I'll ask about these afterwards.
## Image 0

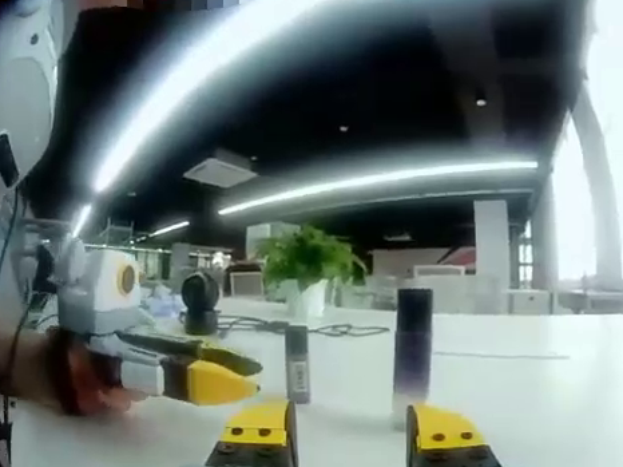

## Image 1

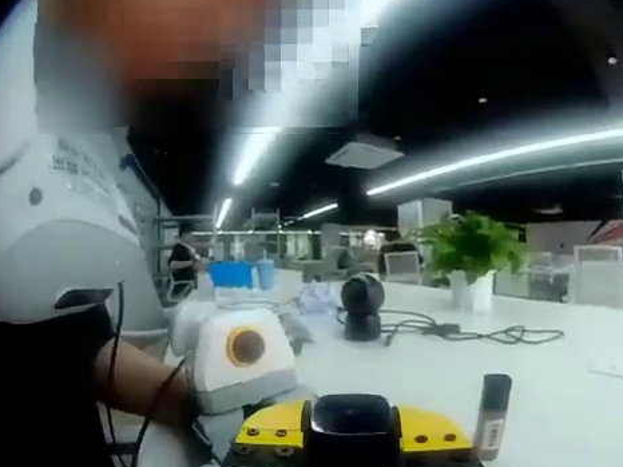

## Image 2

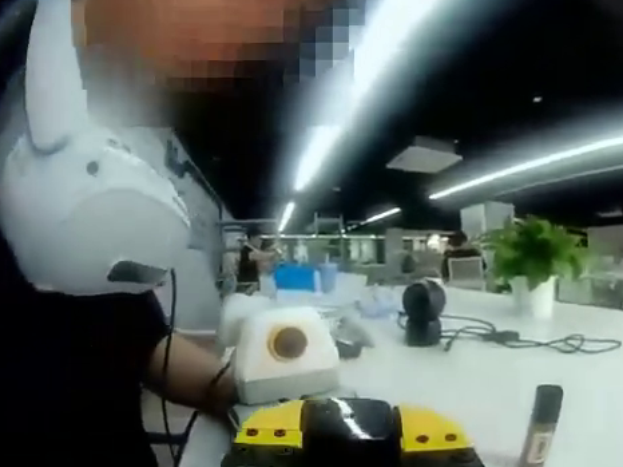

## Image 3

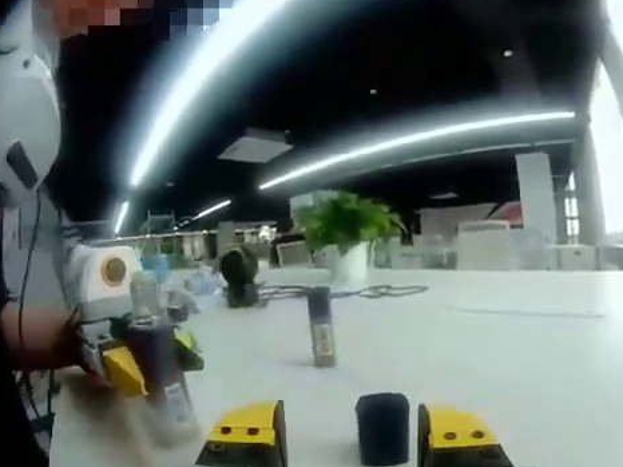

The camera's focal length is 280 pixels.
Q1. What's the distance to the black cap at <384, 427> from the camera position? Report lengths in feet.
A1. 0.4

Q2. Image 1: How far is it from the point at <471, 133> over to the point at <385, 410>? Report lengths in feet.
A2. 13.4

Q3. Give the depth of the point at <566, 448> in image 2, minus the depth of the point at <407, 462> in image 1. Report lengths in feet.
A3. 0.2

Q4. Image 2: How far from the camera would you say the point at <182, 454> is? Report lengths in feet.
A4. 0.6

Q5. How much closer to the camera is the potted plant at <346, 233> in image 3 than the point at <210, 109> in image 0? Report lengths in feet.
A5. 6.3

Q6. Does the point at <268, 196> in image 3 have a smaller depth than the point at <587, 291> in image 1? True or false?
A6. false

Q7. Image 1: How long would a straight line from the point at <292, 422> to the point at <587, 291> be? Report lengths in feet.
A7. 4.8

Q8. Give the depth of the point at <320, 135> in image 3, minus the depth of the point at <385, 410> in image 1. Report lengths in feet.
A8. 13.1

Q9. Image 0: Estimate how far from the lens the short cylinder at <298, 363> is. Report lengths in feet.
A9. 0.8

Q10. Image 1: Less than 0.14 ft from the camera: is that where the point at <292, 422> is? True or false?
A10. false

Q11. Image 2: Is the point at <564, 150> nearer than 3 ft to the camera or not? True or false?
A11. false

